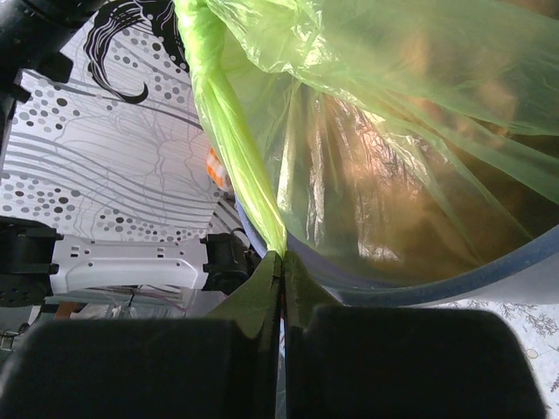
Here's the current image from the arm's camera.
**What's the depth of the point at column 238, row 253 in this frame in cm?**
53.9 centimeters.

**What depth would a depth sensor at the camera report for the point at column 34, row 269 in cm?**
40.3 centimeters.

**Distance from camera to the point at column 172, row 96: does it exceed 100 centimeters?**
Nope.

**Relative to the point at column 93, row 397, how far back does the point at column 187, row 111 sit in cm?**
74.4 centimeters.

**Please tell me the depth of the point at column 473, row 393 as seen from the camera. (Unit: cm)**
3.0 centimeters.

